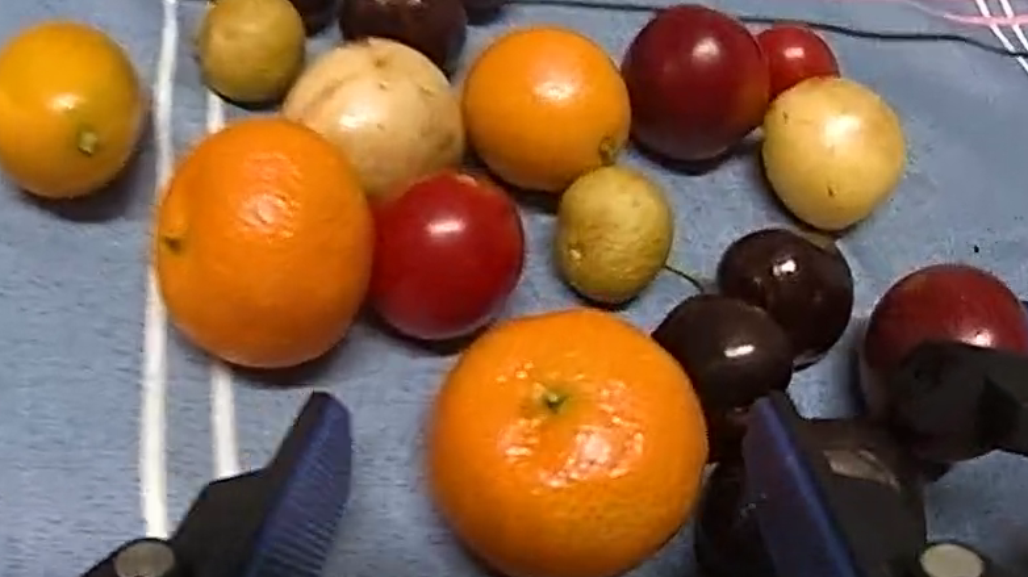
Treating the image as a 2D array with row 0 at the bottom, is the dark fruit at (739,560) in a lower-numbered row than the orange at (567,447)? Yes
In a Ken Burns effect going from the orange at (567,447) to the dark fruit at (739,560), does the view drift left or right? Right
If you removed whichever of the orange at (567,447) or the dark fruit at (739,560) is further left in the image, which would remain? The dark fruit
